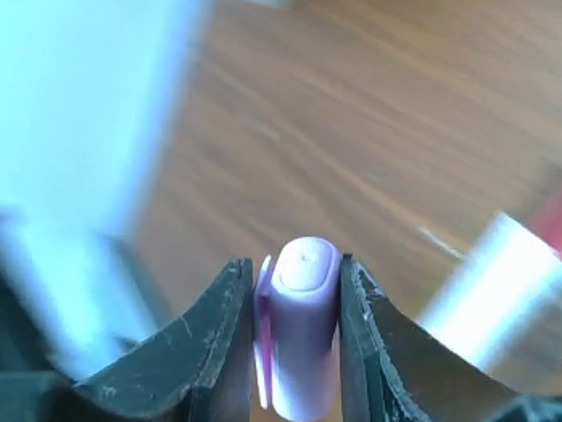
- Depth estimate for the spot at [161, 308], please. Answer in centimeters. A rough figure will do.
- 66 cm
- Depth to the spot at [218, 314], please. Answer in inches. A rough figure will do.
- 4 in
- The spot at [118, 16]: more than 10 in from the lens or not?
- yep
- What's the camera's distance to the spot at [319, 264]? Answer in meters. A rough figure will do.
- 0.14 m
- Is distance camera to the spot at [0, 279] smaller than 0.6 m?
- yep
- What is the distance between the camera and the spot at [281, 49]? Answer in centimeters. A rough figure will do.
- 54 cm
